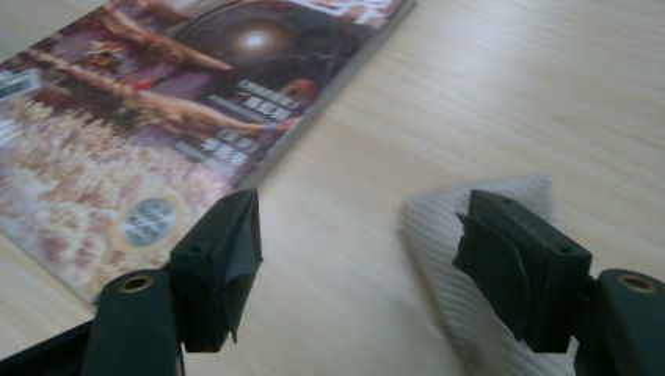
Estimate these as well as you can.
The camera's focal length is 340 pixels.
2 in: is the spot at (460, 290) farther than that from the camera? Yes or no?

yes

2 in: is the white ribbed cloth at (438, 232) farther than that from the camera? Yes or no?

yes

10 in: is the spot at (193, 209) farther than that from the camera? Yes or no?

no

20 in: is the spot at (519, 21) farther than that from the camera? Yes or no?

no

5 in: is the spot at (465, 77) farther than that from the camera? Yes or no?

yes

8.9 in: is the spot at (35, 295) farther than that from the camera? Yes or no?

no

